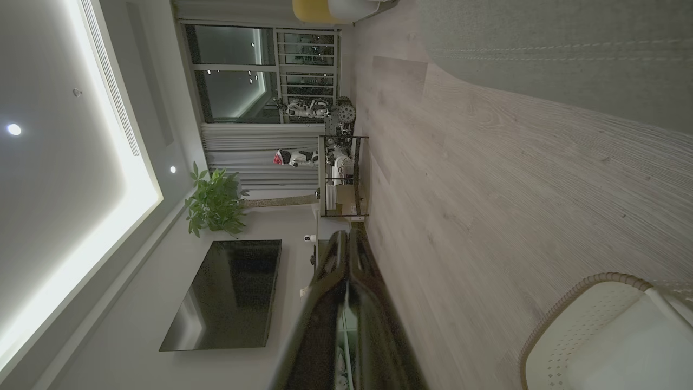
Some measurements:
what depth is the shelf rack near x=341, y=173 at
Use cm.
~319.1 centimetres.
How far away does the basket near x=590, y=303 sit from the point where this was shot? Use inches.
~14.5 inches.
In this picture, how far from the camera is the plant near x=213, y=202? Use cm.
~329.3 centimetres.
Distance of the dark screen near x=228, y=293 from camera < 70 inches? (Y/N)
N.
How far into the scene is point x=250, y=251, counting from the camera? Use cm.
~279.6 centimetres.
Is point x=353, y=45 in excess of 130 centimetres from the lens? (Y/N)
Y.
